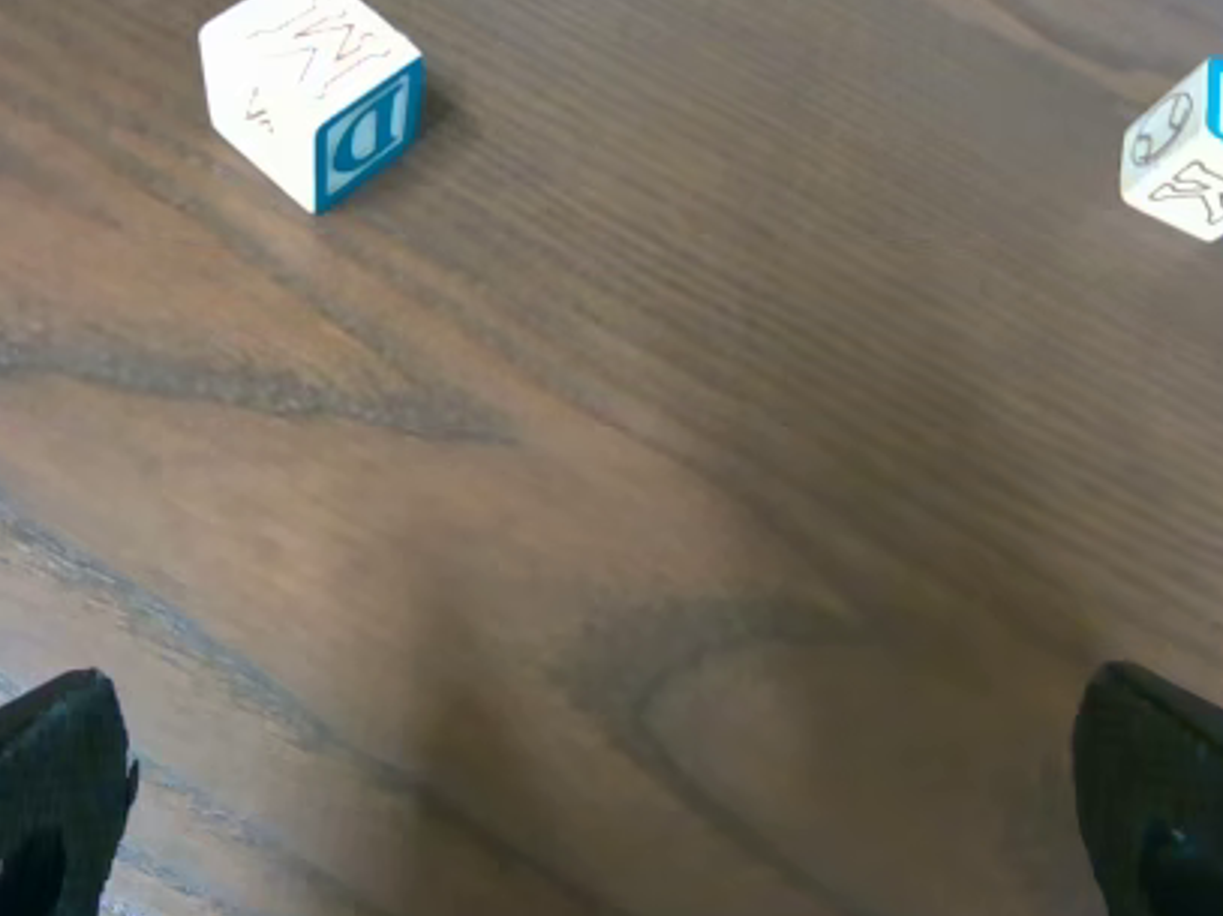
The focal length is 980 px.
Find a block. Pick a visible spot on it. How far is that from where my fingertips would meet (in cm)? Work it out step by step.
Where the fingertips would meet: pixel (583, 744), depth ≈ 9.5 cm
Block: pixel (311, 70), depth ≈ 17.6 cm
Forward = object depth − fingertip depth = 17.6 − 9.5 = 8.1 cm
Right of the fingertips ≈ -5.0 cm
Down from the fingertips ≈ -9.2 cm
Distance = √(forward² + right² + down²) = √(8.1² + (-5.0)² + (-9.2)²) = 13.2 cm
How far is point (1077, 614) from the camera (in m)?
0.207
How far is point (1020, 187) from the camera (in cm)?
25.6
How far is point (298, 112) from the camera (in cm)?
17.4
